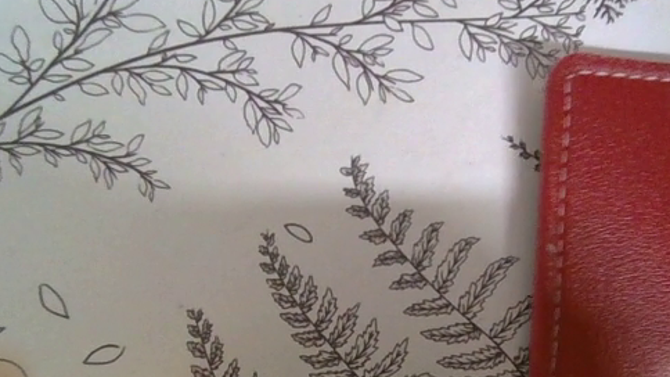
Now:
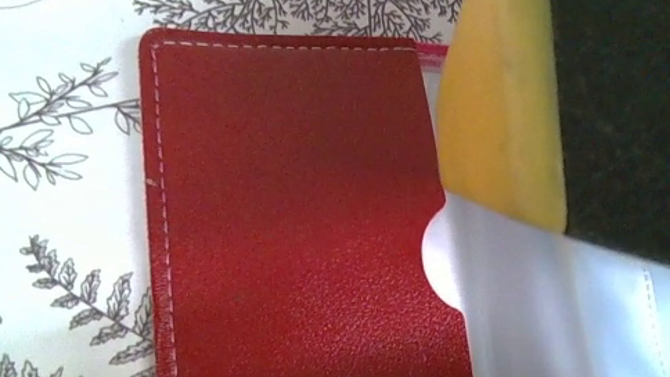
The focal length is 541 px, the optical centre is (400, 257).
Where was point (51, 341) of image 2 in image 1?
[354, 274]
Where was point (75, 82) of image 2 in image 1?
out of view
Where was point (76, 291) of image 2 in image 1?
[386, 228]
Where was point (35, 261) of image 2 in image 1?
[352, 185]
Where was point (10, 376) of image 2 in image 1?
[311, 299]
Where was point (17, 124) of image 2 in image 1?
[359, 21]
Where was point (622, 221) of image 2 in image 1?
moved
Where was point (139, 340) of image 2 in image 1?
[436, 296]
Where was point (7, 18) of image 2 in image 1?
out of view
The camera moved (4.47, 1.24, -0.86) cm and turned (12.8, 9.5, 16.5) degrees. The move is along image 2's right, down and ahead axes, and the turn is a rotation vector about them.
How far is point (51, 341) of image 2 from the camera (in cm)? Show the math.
Same point in image 1: (354, 274)
Lens distortion: small
With the camera's turn undone = (354, 274) rotated by (-12.8, -9.5, -16.5) degrees = (284, 426)
Shift in x = 284 - 51 = 233 px
Pixels from centre = 284 - 400 = -116 px
Depth = (focal length * move right - pixels from centre * move ahead) / shift = (541 * 4.47 - (-116) * (-0.86)) / 233 = (2418.27 - 99.76) / 233 = 2318.51 / 233 = 10.0 cm
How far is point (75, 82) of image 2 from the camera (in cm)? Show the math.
Same point in image 1: out of view, so can't triangulate
Depth by eye ≈ 11.0 cm
